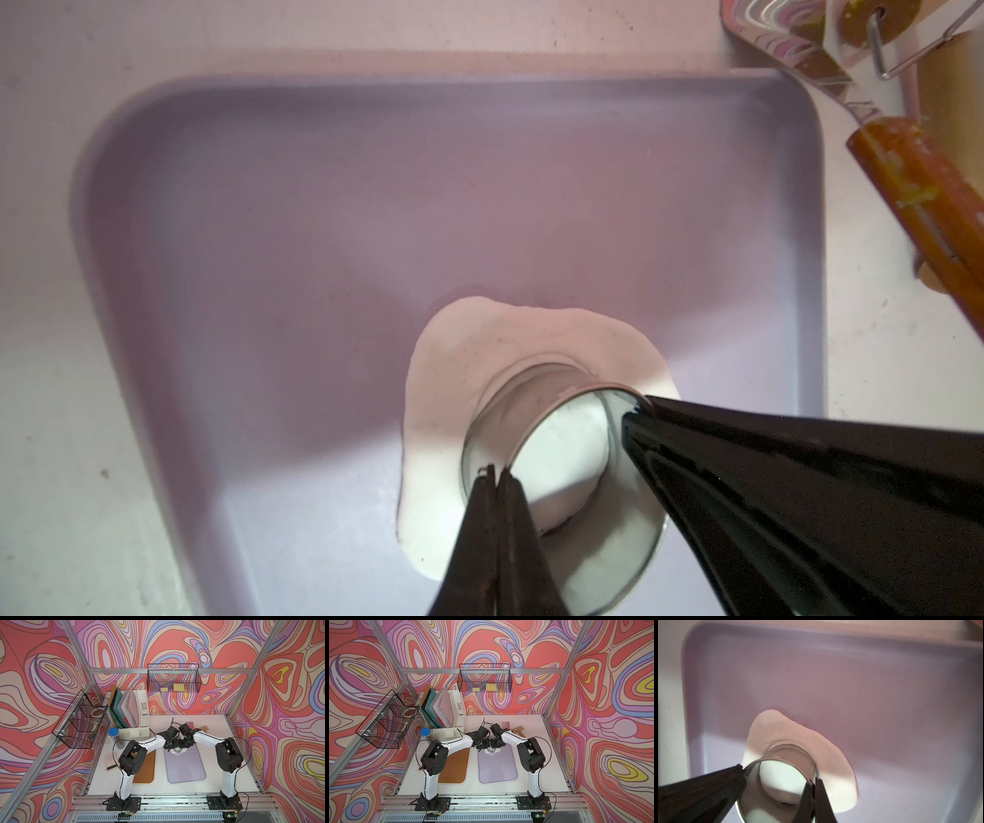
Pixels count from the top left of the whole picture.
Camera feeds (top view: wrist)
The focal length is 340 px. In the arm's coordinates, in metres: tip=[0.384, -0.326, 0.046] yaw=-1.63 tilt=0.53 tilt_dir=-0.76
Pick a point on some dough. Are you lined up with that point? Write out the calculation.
Dough: at (458, 352)
Spot straight below the gripper: (465, 450)
Gap right in the image ≈ -0.001 m
Gap up in the image ≈ 0.032 m
Image right, in the arm's axes = (cos(yaw), sin(yaw)) = (cos(-1.63), sin(-1.63)) = (-0.059, -0.998)
Image up, in the arm's axes = (-sin(yaw), cos(yaw)) = (0.998, -0.059)
Move = gap right × image right + gap up × image up = -0.001 × (-0.059, -0.998) + 0.032 × (0.998, -0.059) = (0.032, -0.001) m
Goal = tip + move = (0.384, -0.326) + (0.032, -0.001) = (0.416, -0.327) m
Distance to move = √(0.032² + (-0.001)²) = 0.032 m
Lined up (within 0.02 m)? 0.032 ≥ 0.02, so no
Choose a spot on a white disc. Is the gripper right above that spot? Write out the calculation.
White disc: at (563, 464)
Spot straight below the gripper: (465, 450)
Gap right in the image ≈ 0.037 m
Gap up in the image ≈ -0.009 m
Image right, in the arm's axes = (cos(yaw), sin(yaw)) = (cos(-1.63), sin(-1.63)) = (-0.059, -0.998)
Image up, in the arm's axes = (-sin(yaw), cos(yaw)) = (0.998, -0.059)
Move = gap right × image right + gap up × image up = 0.037 × (-0.059, -0.998) + (-0.009) × (0.998, -0.059) = (-0.011, -0.036) m
Goal = tip + move = (0.384, -0.326) + (-0.011, -0.036) = (0.373, -0.362) m
Distance to move = √((-0.011)² + (-0.036)²) = 0.038 m
Lined up (within 0.02 m)? 0.038 ≥ 0.02, so no
